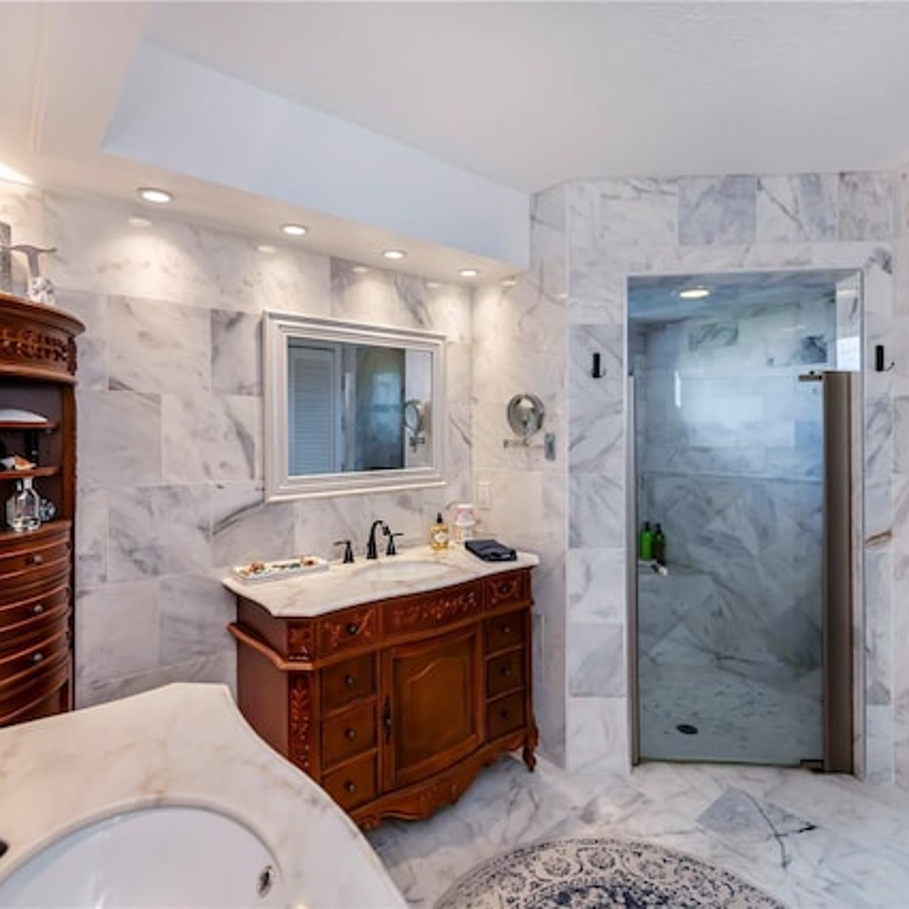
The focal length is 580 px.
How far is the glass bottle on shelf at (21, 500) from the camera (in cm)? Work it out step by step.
Endpoints: (23, 477), (25, 532)
Actual span ≈ 16.3 cm
Apparent span = √((25 - 23)² + (532 - 477)²) = 55 px
Distance from the camera = focal length × actual span / apparent span = 580 × 16.3 / 55 = 171.9 cm
